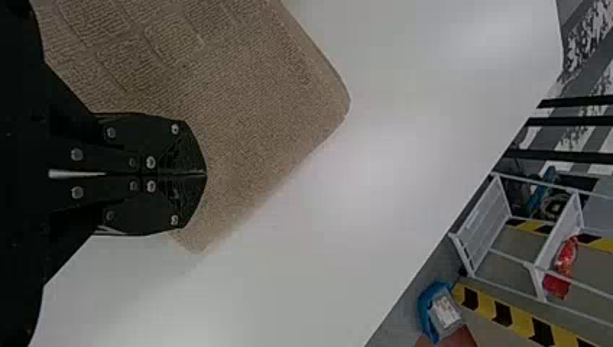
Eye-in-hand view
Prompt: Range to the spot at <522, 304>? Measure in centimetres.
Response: ~174.3 cm.

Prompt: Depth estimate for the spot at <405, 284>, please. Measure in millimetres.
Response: ~416 mm.

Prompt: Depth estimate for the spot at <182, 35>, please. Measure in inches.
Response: ~8.2 in.

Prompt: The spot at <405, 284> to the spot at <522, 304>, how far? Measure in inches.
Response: ~70.8 in.

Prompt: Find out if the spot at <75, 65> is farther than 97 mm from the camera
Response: Yes.

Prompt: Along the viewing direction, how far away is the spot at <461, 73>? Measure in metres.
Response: ~0.427 m.

